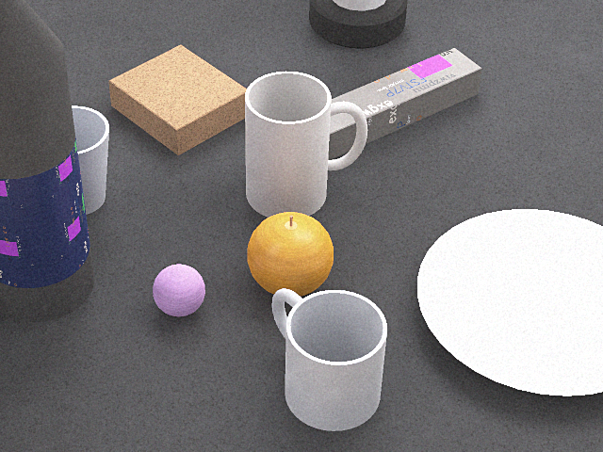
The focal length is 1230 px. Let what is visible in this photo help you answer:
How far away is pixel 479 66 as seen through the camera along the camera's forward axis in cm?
122.4

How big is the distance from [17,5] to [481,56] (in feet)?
1.936

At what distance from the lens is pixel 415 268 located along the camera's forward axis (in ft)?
3.487

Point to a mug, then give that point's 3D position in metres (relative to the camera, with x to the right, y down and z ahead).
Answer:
(292, 147), at (-0.008, -0.067, 1.046)

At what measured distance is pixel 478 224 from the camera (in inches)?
42.39

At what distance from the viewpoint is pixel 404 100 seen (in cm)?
118.1

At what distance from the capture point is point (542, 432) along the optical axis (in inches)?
36.93

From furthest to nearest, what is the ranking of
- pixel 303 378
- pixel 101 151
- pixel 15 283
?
pixel 101 151 > pixel 15 283 > pixel 303 378

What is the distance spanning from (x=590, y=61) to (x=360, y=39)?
242mm

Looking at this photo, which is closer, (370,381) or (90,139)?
(370,381)

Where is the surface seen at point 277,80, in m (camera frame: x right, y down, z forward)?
(-0.021, -0.128, 1.083)

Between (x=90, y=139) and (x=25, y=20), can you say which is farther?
(x=90, y=139)

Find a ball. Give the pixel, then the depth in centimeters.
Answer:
[178,290], 98.7 centimeters

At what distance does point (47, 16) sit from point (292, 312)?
1.867ft

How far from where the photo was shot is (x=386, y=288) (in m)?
1.045

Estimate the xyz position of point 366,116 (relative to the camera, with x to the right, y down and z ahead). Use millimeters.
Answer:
(62, -103, 1161)

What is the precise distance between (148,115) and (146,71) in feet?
0.198

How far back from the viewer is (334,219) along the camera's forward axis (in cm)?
110.5

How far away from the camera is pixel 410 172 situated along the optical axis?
3.789 ft
